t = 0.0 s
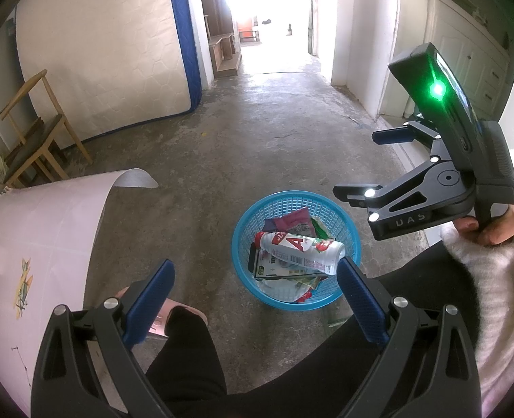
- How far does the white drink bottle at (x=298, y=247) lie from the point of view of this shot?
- 39.1 centimetres
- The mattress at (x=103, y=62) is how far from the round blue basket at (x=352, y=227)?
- 144.1 centimetres
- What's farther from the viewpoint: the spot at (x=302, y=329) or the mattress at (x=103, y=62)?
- The mattress at (x=103, y=62)
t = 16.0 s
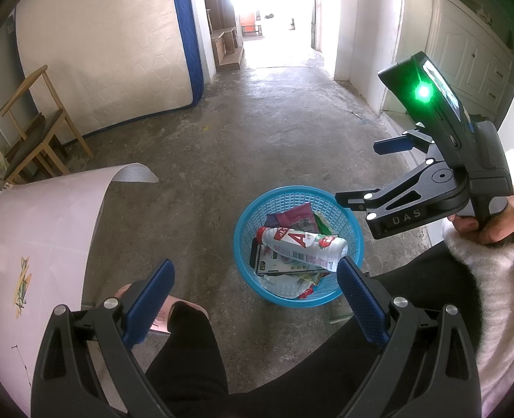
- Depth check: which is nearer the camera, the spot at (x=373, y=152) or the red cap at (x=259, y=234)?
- The red cap at (x=259, y=234)
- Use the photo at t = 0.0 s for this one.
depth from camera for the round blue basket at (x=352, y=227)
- 39.8 centimetres
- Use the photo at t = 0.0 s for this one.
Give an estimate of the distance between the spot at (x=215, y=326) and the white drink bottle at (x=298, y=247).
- 33.2 centimetres
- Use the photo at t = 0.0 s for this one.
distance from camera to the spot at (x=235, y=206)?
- 71.6 centimetres
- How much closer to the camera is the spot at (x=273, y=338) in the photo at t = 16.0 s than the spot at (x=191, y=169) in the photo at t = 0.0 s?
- 37.2 centimetres
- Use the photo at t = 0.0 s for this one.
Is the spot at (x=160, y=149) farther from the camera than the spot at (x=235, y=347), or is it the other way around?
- The spot at (x=160, y=149)
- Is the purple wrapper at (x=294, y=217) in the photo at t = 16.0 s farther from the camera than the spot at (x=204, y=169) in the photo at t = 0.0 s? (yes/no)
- No
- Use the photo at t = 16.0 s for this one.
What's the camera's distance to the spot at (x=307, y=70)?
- 131.0 centimetres
